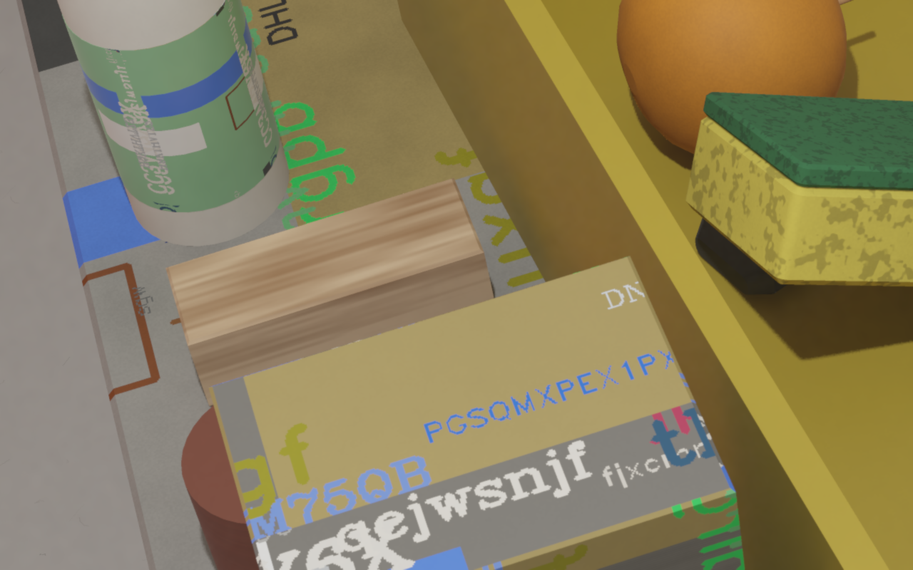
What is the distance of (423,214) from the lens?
72.4 cm

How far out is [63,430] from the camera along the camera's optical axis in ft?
5.37

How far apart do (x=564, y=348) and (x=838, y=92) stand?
10.78 inches

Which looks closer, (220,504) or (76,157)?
(220,504)

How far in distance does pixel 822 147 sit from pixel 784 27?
2.55 inches

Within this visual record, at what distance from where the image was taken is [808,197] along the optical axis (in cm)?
64.0

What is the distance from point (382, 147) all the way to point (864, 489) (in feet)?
0.64

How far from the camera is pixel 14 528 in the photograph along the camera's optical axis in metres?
1.59

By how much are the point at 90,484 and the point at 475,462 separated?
1.13m

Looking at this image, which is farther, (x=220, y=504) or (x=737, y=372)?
(x=220, y=504)

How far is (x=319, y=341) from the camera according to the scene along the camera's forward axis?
719 millimetres

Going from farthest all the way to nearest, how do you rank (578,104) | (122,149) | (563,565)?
(122,149), (578,104), (563,565)

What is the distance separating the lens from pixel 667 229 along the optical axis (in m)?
0.58

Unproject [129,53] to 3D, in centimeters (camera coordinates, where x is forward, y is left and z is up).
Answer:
(70.9, 8.9, 6.3)

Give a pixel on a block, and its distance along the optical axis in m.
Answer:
(329, 283), 0.712 m

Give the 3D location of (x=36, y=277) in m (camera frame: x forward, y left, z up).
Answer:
(1.726, 0.279, 0.005)

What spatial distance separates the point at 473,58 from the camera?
2.351 ft

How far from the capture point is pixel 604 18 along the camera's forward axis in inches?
31.55
